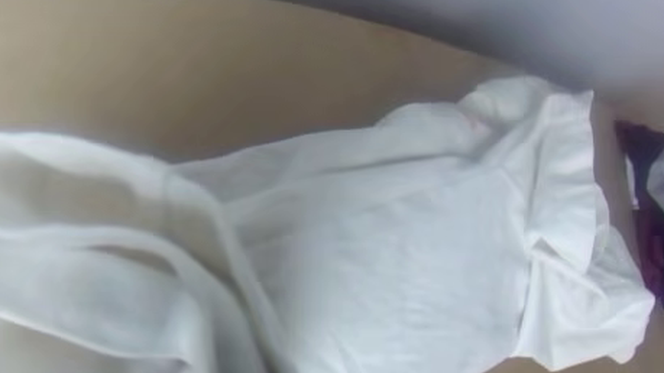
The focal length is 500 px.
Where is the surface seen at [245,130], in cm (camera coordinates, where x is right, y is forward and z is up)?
(-5.2, 29.8, 3.4)

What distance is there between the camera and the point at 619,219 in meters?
0.603

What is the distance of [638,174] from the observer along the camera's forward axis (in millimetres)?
652

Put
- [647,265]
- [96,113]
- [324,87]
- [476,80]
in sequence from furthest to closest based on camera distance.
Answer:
[647,265] → [476,80] → [324,87] → [96,113]

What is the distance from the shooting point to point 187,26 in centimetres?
30.3

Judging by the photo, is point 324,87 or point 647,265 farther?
point 647,265

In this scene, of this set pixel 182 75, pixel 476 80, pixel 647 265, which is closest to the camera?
pixel 182 75

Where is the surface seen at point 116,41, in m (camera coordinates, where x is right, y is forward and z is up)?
(-0.124, 0.270, 0.091)

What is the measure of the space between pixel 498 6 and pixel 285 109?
0.428m

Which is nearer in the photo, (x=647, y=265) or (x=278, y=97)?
(x=278, y=97)

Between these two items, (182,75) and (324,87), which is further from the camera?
(324,87)

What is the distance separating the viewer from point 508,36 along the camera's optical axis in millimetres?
684

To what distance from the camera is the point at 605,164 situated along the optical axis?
2.058 feet

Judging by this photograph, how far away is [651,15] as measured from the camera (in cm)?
66.1

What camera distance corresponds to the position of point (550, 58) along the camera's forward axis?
764 millimetres

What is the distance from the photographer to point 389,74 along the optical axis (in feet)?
1.308

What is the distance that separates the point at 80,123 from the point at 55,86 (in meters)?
0.028

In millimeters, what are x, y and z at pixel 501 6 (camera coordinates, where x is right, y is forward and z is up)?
(229, 612, 244)

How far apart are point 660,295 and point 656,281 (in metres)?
0.030

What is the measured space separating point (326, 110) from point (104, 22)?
0.157 m

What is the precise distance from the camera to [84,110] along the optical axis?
0.801 ft

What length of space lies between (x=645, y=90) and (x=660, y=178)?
1.463 feet

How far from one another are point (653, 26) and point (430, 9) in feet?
1.438
